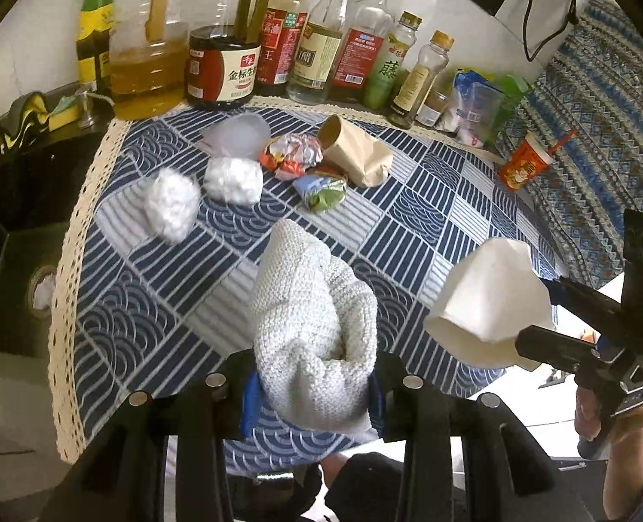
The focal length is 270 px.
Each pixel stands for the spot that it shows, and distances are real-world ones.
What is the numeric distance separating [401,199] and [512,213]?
0.967 ft

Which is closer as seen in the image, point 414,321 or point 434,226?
point 414,321

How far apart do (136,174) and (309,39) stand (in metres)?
0.285

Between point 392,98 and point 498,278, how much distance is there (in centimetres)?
40.1

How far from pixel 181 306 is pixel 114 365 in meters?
0.074

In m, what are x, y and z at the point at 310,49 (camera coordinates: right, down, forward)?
(-0.013, -0.296, 0.283)

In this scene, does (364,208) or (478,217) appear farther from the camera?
(478,217)

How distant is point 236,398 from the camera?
6.9 cm

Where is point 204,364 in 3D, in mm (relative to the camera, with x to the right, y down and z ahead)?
(-84, 74, 168)

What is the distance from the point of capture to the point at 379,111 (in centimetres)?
42.5

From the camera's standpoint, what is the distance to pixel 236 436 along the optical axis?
0.059m

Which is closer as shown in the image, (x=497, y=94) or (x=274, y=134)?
(x=274, y=134)

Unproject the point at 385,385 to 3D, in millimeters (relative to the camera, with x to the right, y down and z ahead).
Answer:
(20, 39, 76)

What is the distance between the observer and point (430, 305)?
253 mm

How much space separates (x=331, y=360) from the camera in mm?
83

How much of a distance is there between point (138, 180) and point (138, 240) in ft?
0.249

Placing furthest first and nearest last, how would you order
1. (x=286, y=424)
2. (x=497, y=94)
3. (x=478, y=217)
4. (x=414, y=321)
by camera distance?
(x=497, y=94)
(x=478, y=217)
(x=414, y=321)
(x=286, y=424)

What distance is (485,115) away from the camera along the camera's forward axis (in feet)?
1.439

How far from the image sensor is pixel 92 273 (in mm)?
163

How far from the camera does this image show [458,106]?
42.9 centimetres

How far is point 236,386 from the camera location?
73mm

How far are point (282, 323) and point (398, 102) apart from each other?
1.444 ft

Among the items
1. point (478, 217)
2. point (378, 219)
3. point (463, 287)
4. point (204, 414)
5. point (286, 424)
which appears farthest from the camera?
point (478, 217)
